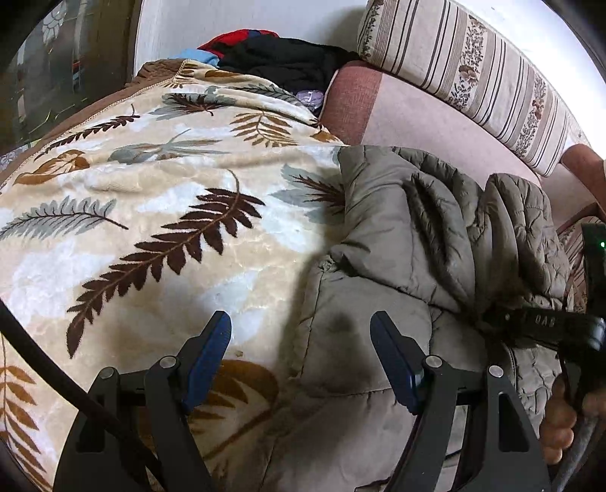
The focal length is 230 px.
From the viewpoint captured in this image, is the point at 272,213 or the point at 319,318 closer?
the point at 319,318

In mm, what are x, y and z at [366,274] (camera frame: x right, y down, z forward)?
(48, 15, 169)

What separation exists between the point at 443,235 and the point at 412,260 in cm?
3.5

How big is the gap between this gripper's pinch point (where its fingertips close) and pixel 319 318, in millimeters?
18

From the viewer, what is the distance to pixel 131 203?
0.599 feet

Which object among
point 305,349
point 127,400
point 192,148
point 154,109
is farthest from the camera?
point 154,109

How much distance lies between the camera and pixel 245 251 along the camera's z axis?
0.191 m

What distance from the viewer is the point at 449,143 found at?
414 millimetres

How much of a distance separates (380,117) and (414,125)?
0.080m

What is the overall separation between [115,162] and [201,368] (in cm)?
29.1

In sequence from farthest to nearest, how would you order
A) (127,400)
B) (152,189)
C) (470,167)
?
(470,167) → (152,189) → (127,400)

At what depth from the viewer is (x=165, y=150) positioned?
0.255m

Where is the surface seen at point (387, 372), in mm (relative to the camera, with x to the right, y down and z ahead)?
(37, 52, 87)

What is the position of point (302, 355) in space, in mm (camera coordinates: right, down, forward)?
(0, 59, 126)

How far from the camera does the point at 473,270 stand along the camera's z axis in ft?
0.516

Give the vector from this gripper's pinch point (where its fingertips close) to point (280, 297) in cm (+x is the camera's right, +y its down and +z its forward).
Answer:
(-1.7, -0.1, 4.7)

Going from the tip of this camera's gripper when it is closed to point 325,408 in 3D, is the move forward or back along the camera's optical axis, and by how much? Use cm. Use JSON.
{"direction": "back", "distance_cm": 2.9}

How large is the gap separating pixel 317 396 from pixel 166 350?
0.321ft

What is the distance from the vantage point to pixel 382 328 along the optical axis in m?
0.099

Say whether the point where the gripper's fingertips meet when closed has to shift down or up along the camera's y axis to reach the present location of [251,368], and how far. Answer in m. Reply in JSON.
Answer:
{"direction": "down", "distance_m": 0.041}

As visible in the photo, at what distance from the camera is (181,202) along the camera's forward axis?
19.6 cm

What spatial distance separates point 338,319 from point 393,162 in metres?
0.178

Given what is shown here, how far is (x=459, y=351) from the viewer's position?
0.481 ft

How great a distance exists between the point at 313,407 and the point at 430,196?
19.2cm

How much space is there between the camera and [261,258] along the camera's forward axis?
0.627 ft

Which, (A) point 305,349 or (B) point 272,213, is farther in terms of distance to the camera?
(B) point 272,213
